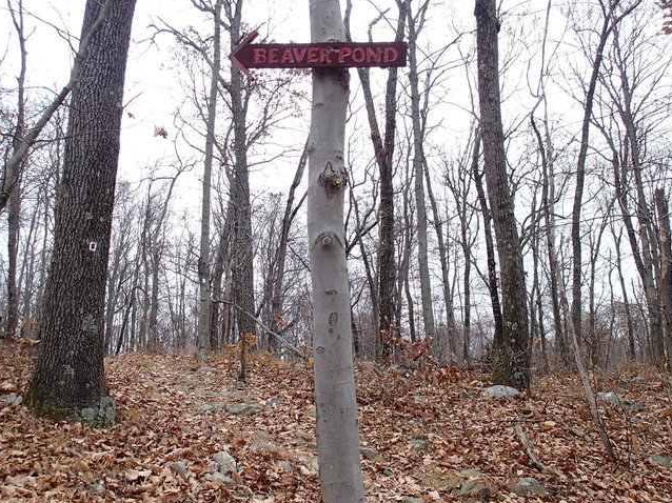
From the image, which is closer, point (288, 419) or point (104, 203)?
point (104, 203)

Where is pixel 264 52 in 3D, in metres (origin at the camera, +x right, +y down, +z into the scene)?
(-0.34, -0.96, 2.29)

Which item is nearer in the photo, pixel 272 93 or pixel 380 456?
pixel 380 456

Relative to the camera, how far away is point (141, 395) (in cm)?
590

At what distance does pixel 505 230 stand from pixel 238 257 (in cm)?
466

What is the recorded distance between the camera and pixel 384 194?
10.1 metres

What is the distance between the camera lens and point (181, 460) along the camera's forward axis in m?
4.27

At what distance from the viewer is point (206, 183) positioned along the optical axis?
1209cm

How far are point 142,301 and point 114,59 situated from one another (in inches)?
1072

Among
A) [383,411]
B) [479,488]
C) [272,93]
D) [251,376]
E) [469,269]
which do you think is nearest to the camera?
[479,488]

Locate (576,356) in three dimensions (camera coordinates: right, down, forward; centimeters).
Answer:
(255, 111, 513)

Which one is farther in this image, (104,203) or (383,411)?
(383,411)

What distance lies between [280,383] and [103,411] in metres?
3.41

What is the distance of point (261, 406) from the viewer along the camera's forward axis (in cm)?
642

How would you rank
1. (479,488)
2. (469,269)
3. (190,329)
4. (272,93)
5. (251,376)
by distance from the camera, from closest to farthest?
(479,488)
(251,376)
(272,93)
(469,269)
(190,329)

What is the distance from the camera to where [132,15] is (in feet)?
17.7

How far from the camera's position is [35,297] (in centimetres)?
3171

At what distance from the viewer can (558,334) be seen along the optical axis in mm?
13434

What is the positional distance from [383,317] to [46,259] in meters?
23.0

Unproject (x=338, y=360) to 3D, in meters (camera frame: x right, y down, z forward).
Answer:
(0.01, 0.48, 2.11)

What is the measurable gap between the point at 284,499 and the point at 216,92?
9.98 meters

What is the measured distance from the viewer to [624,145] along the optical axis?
16610 millimetres

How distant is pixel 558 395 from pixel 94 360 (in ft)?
21.1
